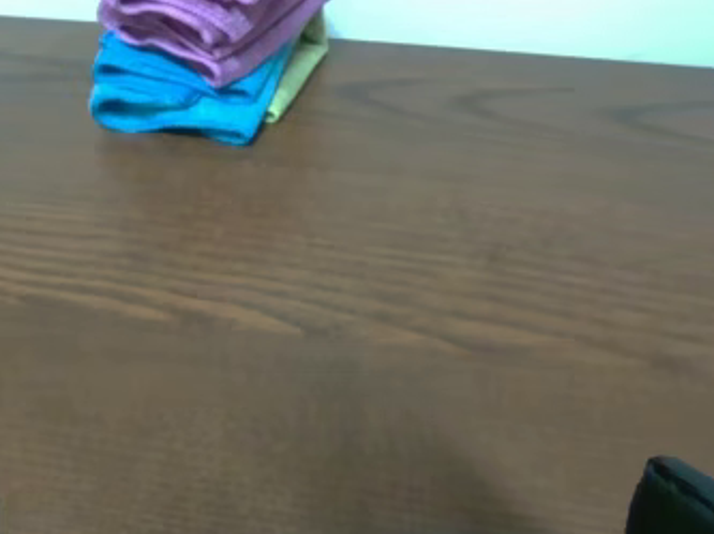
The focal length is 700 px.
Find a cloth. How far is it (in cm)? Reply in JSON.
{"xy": [151, 95], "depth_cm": 45.3}
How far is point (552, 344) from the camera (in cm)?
32.8
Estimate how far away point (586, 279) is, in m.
0.365
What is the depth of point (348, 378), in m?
0.309
